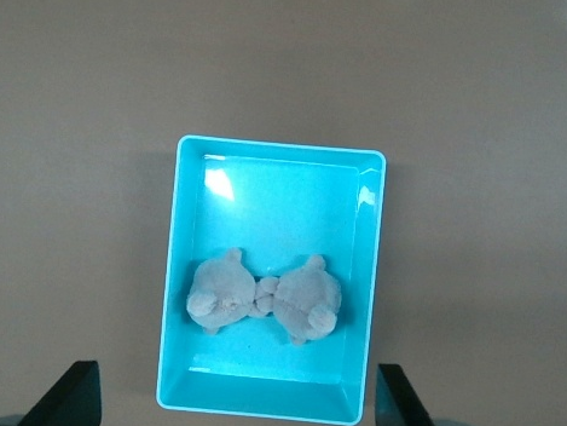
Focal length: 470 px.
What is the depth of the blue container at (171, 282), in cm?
54.8
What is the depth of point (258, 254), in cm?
64.5
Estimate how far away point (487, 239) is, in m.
0.643
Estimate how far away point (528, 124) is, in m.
0.641
